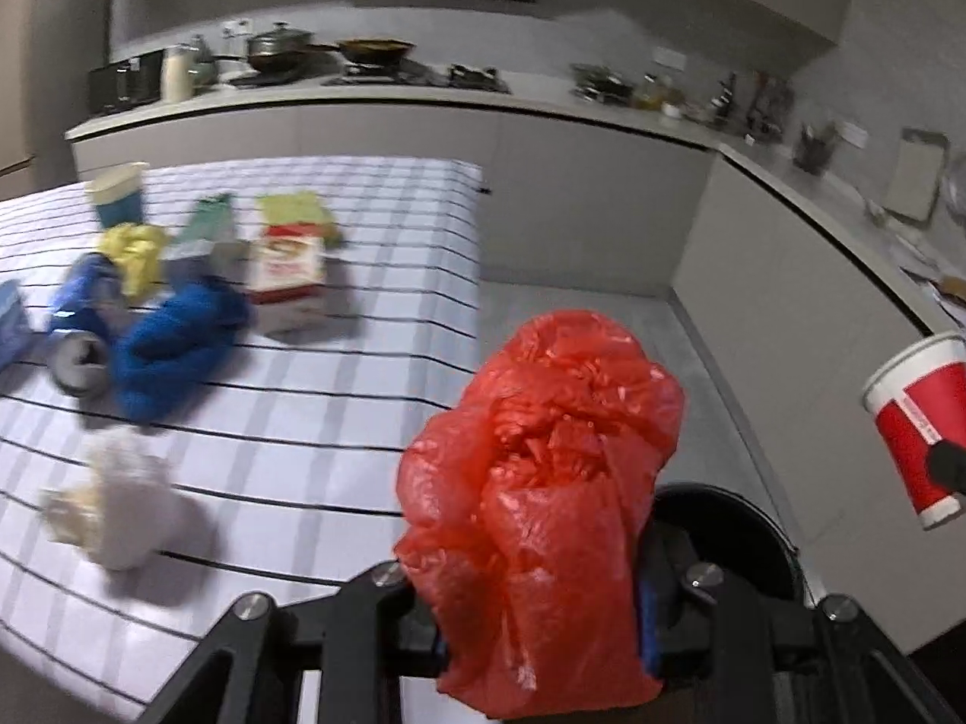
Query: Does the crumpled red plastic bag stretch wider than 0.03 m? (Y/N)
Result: Y.
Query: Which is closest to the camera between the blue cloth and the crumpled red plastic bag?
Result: Of the crumpled red plastic bag and the blue cloth, the one nearer the lens is the crumpled red plastic bag.
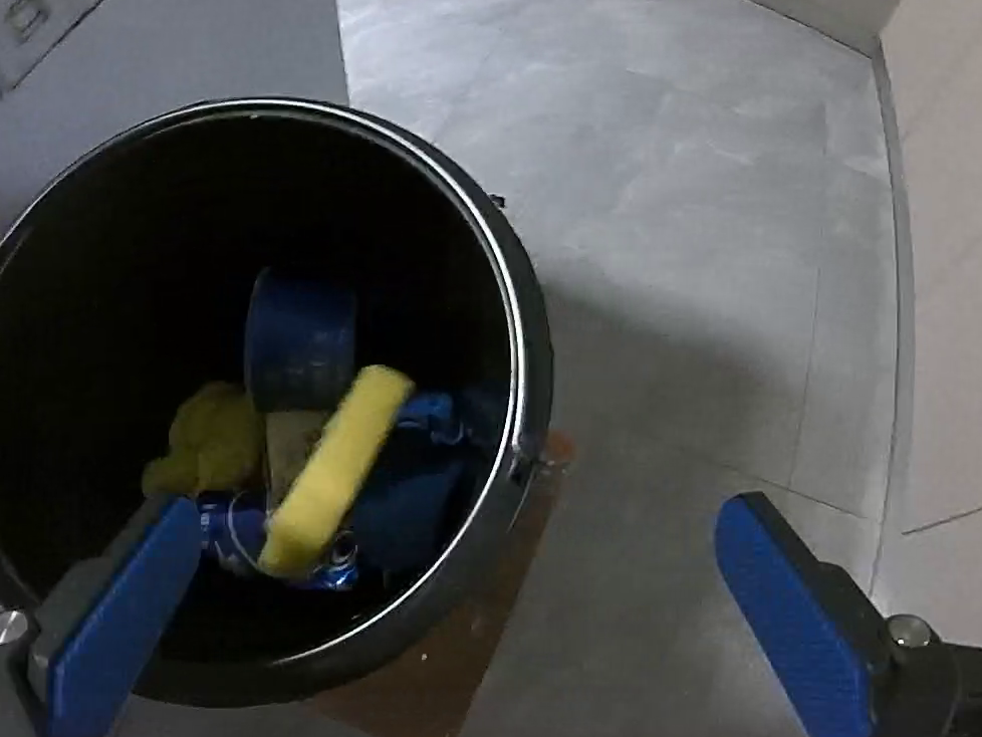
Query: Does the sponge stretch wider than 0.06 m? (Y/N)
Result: N.
